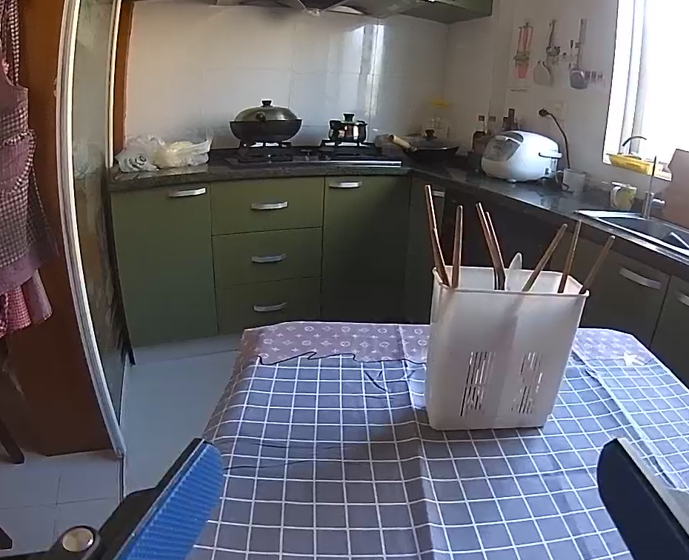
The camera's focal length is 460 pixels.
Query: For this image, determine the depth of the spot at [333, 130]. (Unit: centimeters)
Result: 208
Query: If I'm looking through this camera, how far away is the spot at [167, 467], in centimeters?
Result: 130
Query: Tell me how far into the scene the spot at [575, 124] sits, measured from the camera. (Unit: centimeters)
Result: 172
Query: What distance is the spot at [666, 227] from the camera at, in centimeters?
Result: 121
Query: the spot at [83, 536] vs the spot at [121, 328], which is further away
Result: spot at [121, 328]
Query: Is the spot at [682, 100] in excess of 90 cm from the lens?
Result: yep
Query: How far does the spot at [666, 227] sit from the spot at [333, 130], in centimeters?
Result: 149
